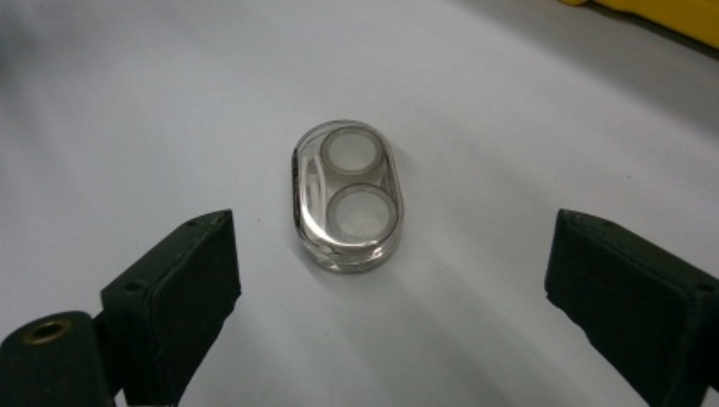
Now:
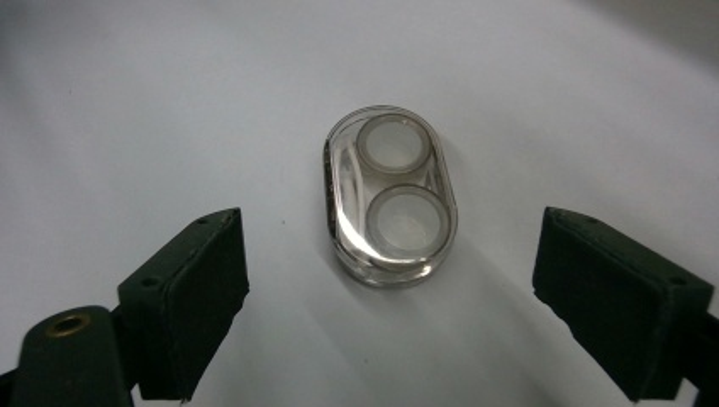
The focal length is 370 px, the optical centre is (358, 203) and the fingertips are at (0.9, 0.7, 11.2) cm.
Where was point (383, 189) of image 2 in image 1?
[342, 187]
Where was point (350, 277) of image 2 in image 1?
[316, 265]
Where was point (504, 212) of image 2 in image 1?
[449, 208]
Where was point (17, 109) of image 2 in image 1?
[19, 127]
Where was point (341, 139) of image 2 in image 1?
[308, 149]
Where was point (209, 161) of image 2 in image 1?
[194, 172]
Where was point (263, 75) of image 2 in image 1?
[243, 97]
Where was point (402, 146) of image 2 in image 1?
[359, 153]
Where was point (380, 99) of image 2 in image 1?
[345, 116]
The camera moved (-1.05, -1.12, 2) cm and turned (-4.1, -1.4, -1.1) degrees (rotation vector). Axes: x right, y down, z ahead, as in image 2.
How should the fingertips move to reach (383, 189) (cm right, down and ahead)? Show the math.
Same point in image 1: (342, 187)
Lens distortion: small
Without the rotation = (342, 187) rotated by (4.1, 1.4, 1.1) degrees = (352, 160)
Disparity in x = 352 - 383 = -31 px
Pixels from centre = 352 - 358 = -6 px
Depth = (focal length · move right - pixels from centre · move ahead) / disparity = (370 · (-1.05) - (-6) · 2) / (-31) = (-388.5 - (-12)) / (-31) = -376.5 / (-31) = 12.1 cm
Right of the camera = (x - centre x) · depth / focal length = (383 - 358) · 12.1 / 370 = 0.8 cm
Down from the camera = (y - centre y) · depth / focal length = (189 - 203) · 12.1 / 370 = -0.5 cm
From the fingertips = (right, down, depth) - fingertips = (0.8, -0.5, 12.1) - (0.9, 0.7, 11.2) = (-0.1, -1.2, 0.9) cm
Between the fingers? maybe
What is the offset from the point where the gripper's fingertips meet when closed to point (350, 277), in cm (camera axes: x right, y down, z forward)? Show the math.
Same point in image 1: (316, 265)
Lens distortion: small
Without the rotation = (316, 265) rotated by (4.1, 1.4, 1.1) degrees = (325, 237)
Disparity in y = 237 - 277 = -40 px
Pixels from centre = 237 - 203 = 34 px
Depth = (focal length · move down - pixels from centre · move ahead) / disparity = (370 · (-1.12) - 34 · 2) / (-40) = (-414.4 - 68) / (-40) = -482.4 / (-40) = 12.1 cm
Right of the camera = (x - centre x) · depth / focal length = (350 - 358) · 12.1 / 370 = -0.3 cm
Down from the camera = (y - centre y) · depth / focal length = (277 - 203) · 12.1 / 370 = 2.4 cm
From the fingertips = (right, down, depth) - fingertips = (-0.3, 2.4, 12.1) - (0.9, 0.7, 11.2) = (-1.2, 1.7, 0.9) cm
Between the fingers? no
